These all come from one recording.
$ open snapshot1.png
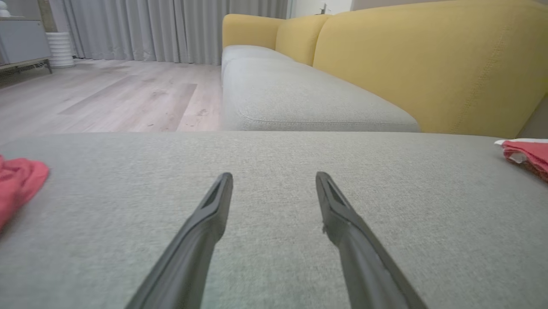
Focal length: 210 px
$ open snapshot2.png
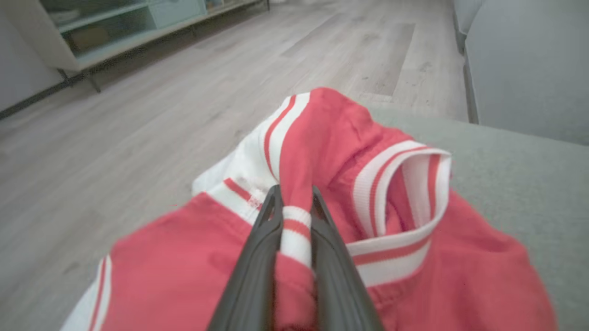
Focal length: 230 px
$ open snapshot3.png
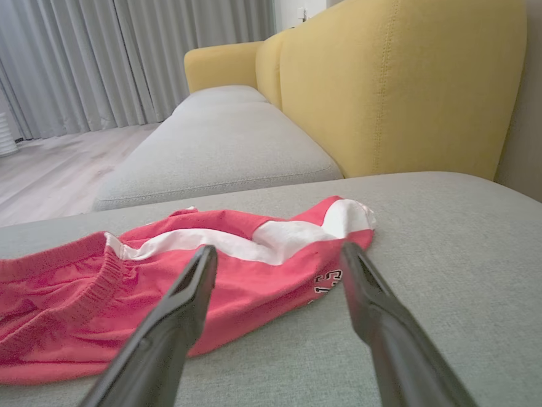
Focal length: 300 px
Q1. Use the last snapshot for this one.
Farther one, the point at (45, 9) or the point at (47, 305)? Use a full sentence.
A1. Between the point at (45, 9) and the point at (47, 305), the object deeper in the scene is the point at (45, 9).

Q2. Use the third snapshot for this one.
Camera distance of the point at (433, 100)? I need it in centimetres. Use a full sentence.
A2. The estimated depth of the point at (433, 100) from the camera is 56.1 cm.

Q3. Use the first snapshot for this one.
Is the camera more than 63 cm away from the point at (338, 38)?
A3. yes

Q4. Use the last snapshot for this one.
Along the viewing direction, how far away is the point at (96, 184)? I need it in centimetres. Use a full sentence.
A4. The distance between the lens and the point at (96, 184) is 179.2 cm.

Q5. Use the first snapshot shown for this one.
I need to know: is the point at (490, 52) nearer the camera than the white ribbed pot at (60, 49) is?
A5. yes

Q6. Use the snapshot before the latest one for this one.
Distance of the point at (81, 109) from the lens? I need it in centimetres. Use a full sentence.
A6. The point at (81, 109) is at a depth of 112.0 cm.

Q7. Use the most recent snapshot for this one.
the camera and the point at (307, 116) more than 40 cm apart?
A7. yes

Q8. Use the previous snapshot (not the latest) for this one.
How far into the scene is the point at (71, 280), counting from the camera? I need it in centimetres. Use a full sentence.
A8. Measured from the camera, the point at (71, 280) is 51.7 cm away.

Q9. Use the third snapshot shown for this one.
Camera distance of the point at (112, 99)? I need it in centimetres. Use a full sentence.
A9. The distance between the lens and the point at (112, 99) is 348.2 cm.

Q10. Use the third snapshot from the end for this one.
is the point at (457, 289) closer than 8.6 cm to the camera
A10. no

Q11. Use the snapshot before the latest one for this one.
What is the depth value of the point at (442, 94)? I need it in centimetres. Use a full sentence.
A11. The point at (442, 94) lies at roughly 96.8 cm from the camera.

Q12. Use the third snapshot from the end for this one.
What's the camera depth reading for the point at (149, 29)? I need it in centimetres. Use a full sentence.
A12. The point at (149, 29) has a depth from the camera of 285.6 cm.

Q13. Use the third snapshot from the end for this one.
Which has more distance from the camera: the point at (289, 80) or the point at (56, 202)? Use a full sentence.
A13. Between the point at (56, 202) and the point at (289, 80), the greater distance from the camera belongs to the point at (289, 80).

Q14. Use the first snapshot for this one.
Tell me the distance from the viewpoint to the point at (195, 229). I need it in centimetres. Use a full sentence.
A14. From the lens, the point at (195, 229) is about 7.0 cm away.

